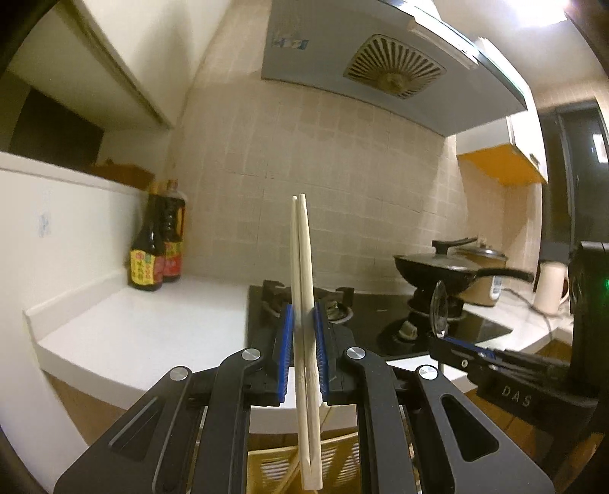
**Looking at this photo, what's the depth of the surface at [144, 122]? (in centimetres)**
about 55.5 cm

**How far is the surface at [257, 245] from me, looking through this camera? (in centimetres)**
about 77.4 cm

**For this image, determine the depth of the surface at [419, 75]. (in centimetres)**
about 54.4 cm

